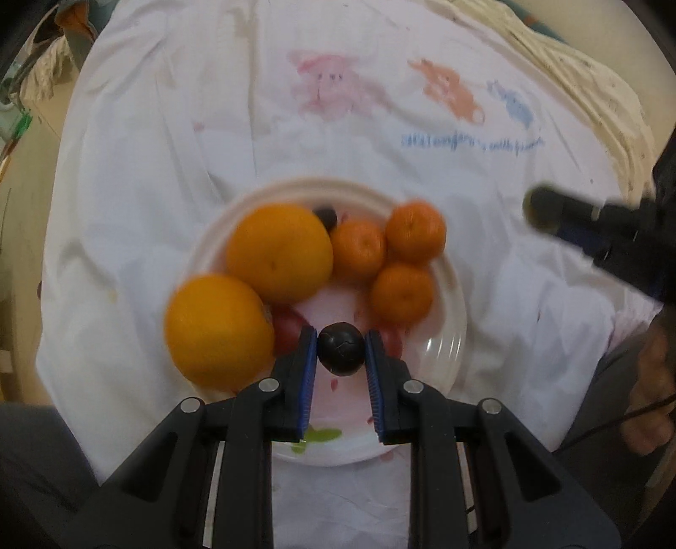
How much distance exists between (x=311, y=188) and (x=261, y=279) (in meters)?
0.08

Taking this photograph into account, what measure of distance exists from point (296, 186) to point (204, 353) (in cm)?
13.0

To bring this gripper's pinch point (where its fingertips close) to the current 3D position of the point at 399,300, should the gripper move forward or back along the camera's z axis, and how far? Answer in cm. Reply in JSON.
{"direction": "forward", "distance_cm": 3.2}

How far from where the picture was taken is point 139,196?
0.507 feet

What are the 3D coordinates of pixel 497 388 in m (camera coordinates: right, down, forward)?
(0.130, 0.097, 0.170)

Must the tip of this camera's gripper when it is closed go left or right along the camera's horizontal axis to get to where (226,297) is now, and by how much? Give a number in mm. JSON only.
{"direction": "left", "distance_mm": 52}

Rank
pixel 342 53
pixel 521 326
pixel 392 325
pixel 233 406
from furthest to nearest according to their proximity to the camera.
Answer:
1. pixel 342 53
2. pixel 521 326
3. pixel 392 325
4. pixel 233 406

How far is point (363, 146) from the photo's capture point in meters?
0.23

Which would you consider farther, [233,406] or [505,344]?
[505,344]

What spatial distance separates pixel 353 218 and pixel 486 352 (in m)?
0.15

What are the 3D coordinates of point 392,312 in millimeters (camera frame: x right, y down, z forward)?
(34, 26, 163)

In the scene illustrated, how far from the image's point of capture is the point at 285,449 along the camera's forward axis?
12.6cm

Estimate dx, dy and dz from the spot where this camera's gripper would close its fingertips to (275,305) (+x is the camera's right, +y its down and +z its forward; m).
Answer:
(-0.038, -0.014, 0.018)

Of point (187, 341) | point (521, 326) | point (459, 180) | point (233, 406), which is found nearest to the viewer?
point (233, 406)

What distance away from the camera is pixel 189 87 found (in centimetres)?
19.2

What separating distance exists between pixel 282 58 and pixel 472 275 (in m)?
0.33

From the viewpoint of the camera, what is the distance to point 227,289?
11.5 centimetres

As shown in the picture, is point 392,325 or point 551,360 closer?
point 392,325

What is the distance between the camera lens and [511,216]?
0.810 feet

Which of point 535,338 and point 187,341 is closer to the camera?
point 187,341

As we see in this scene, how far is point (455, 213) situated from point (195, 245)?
0.21 m

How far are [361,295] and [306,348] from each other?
0.10 metres

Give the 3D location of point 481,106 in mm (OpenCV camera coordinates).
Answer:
(208, -242, 284)

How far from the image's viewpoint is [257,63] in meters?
0.21

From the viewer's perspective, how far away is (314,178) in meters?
0.18

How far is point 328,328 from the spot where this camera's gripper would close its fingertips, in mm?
15

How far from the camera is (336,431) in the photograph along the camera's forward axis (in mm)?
145
